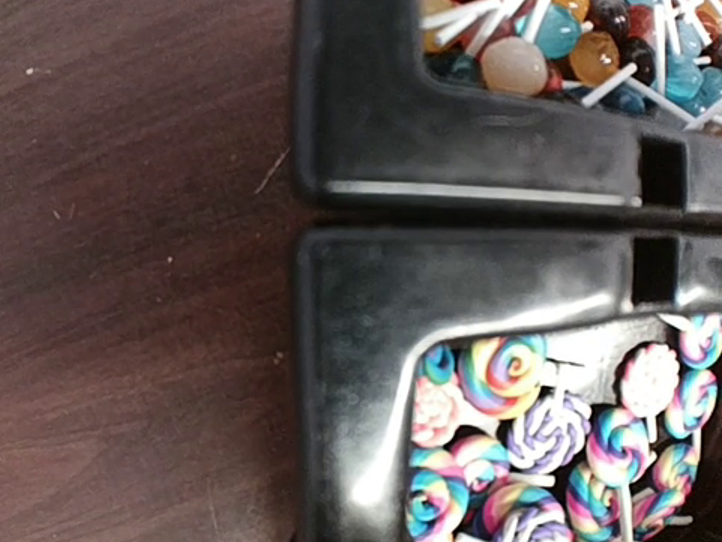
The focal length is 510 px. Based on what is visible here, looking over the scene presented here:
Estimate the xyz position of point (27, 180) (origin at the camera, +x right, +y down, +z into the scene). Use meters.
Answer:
(-0.118, -0.033, 0.151)

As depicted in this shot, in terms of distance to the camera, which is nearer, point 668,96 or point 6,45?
point 668,96

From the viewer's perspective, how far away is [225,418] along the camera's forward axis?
0.556 ft

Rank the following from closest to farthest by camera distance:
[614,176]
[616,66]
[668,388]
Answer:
[614,176], [616,66], [668,388]

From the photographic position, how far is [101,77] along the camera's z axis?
15.6cm

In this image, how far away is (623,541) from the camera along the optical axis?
13.8cm

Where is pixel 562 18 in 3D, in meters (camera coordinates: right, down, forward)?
(0.051, -0.064, 0.111)

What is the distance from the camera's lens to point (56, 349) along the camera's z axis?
0.511ft

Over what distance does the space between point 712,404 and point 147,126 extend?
0.739ft

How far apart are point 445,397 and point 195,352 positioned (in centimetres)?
9.0

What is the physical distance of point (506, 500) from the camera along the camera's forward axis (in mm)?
120

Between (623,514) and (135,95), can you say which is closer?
(623,514)

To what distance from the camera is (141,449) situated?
163 millimetres

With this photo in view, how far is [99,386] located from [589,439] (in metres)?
0.16

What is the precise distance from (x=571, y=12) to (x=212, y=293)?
5.54 inches

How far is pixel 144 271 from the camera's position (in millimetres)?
162

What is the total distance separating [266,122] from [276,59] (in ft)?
0.08

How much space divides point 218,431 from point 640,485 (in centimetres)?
14.9

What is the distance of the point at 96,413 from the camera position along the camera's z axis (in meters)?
0.16

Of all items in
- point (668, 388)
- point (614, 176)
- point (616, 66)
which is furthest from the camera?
point (668, 388)

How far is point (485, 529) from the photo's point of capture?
11.7 cm

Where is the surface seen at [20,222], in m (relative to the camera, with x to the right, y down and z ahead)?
(-0.121, -0.017, 0.151)

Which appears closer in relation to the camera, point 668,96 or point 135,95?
point 668,96
